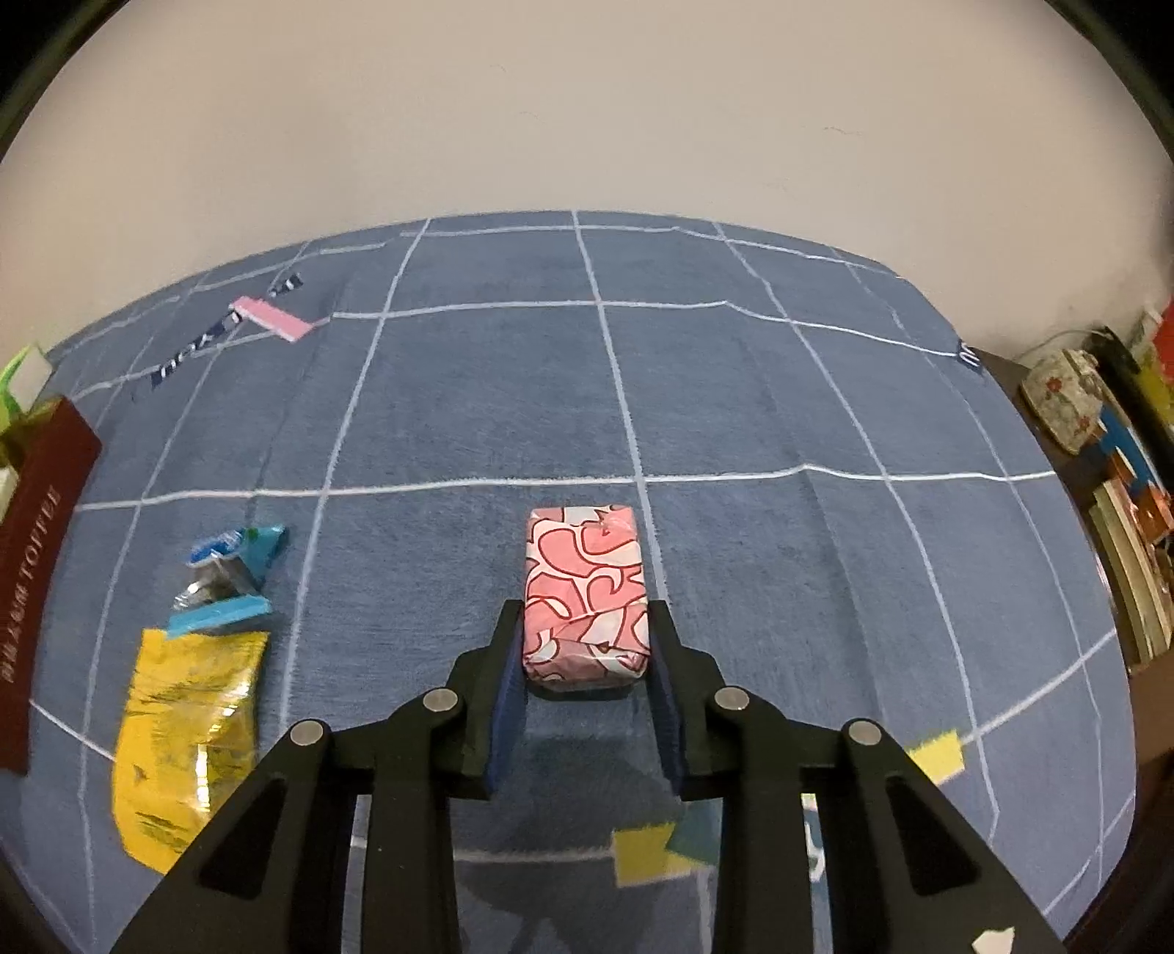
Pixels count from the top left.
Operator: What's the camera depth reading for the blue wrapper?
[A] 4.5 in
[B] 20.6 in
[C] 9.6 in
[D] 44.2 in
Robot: A
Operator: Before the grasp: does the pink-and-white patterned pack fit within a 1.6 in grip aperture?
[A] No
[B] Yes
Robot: B
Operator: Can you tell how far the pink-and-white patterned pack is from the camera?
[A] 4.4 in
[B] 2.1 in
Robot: A
